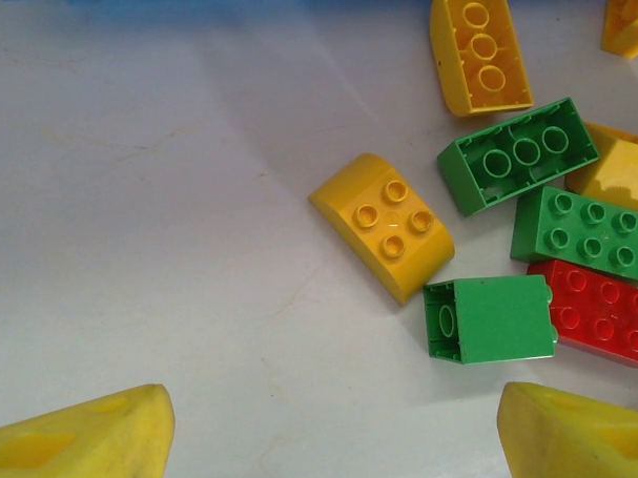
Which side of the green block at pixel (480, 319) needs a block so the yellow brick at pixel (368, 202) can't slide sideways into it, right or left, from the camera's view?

Left.

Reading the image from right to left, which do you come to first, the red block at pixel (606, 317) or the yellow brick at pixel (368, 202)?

The red block.

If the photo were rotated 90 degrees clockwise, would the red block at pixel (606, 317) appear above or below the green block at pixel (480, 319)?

Below.

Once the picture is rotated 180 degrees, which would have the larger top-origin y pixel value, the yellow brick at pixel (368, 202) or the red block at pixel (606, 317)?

The yellow brick.

